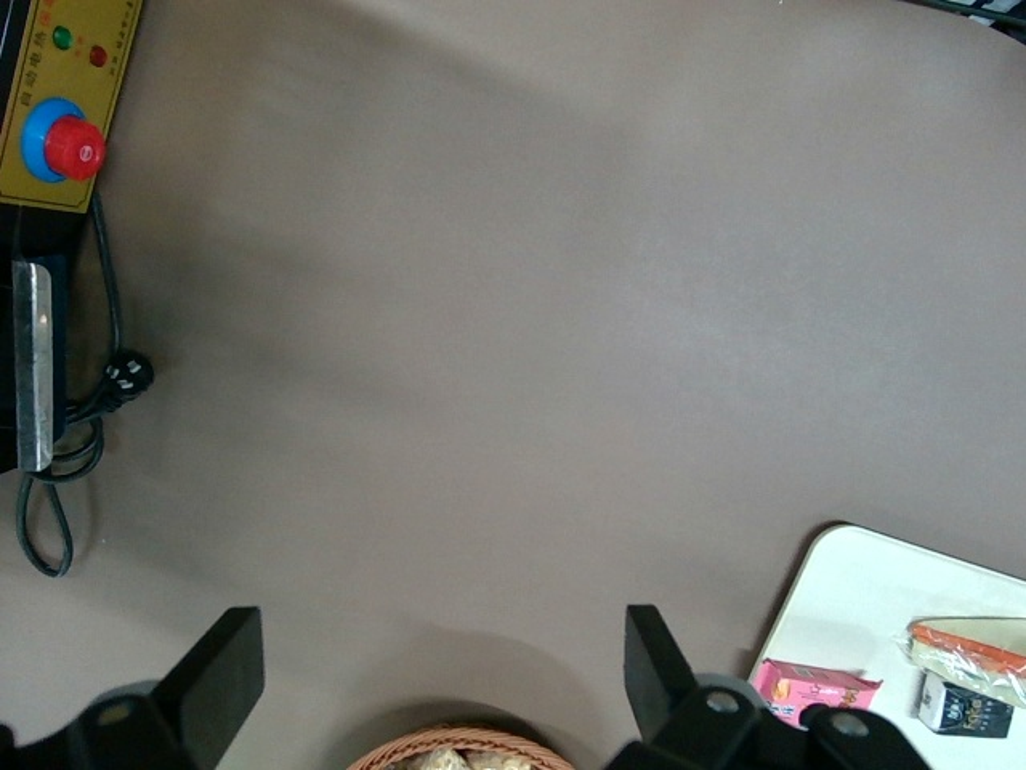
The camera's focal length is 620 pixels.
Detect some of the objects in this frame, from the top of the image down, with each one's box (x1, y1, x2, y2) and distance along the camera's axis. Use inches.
- yellow control box: [0, 0, 143, 212]; 17.3 in
- black power cord: [16, 192, 154, 578]; 20.0 in
- clear plastic food package: [901, 618, 1026, 707]; 21.3 in
- pink box: [753, 659, 882, 727]; 21.8 in
- wicker basket: [348, 725, 574, 770]; 21.4 in

